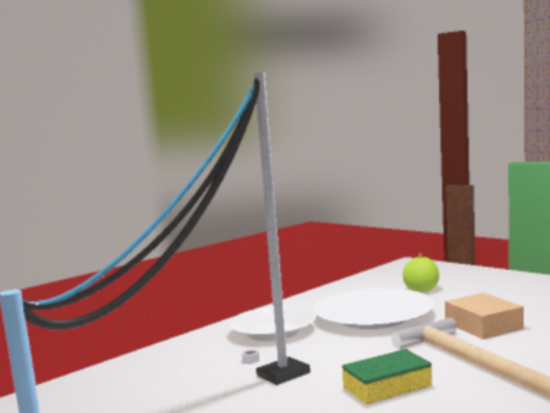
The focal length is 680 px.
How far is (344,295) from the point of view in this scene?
50.16 inches

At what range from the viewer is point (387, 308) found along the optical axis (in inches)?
48.19

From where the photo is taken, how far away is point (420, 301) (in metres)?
1.205

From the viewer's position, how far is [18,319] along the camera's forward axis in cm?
75.2

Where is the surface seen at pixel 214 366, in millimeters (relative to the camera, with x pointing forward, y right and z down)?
(1031, -89, 242)

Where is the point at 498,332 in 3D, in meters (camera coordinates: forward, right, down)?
(1.035, 0.357, 0.203)

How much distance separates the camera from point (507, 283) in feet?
4.355

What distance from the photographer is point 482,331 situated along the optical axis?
102.3 centimetres

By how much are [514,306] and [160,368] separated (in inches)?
22.14

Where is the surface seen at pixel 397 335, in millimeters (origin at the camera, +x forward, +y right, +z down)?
(1019, 189, 201)

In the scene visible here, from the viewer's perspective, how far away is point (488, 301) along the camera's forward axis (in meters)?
1.093

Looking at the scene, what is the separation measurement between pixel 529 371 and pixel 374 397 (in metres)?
0.203

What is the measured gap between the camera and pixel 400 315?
117.5 cm

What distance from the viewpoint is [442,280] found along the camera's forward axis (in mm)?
1393
